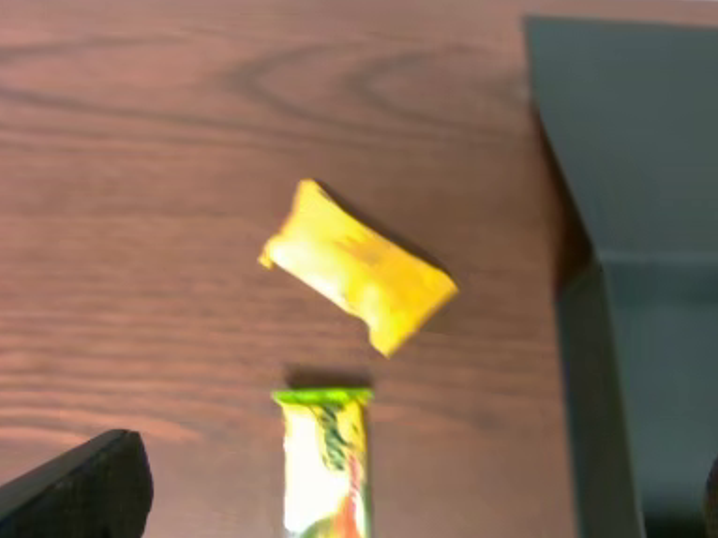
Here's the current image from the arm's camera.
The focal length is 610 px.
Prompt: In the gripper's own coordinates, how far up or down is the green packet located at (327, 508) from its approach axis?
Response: Down by 0.20 m.

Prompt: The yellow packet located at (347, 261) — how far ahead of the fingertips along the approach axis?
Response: Around 0.26 m.

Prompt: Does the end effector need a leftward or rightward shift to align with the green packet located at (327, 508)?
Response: Left.

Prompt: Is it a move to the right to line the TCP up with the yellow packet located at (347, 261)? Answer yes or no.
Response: No.

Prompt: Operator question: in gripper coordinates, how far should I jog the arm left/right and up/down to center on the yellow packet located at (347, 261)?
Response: Left by 0.05 m, down by 0.10 m.

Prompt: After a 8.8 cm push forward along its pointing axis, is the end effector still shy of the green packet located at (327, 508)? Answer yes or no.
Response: Yes.

